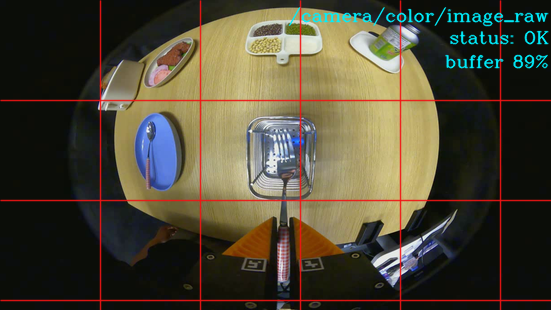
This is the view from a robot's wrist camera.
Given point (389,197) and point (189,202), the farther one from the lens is point (189,202).
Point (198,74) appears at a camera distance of 25.6 centimetres.
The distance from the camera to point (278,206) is 27.4 centimetres.
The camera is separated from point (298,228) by 11.4 centimetres.
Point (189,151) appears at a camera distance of 28.2 centimetres.
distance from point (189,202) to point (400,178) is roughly 49.7 centimetres
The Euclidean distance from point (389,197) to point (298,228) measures 26.2 centimetres.
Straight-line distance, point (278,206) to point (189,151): 22.8 centimetres.
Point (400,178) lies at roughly 22.9 centimetres from the camera.
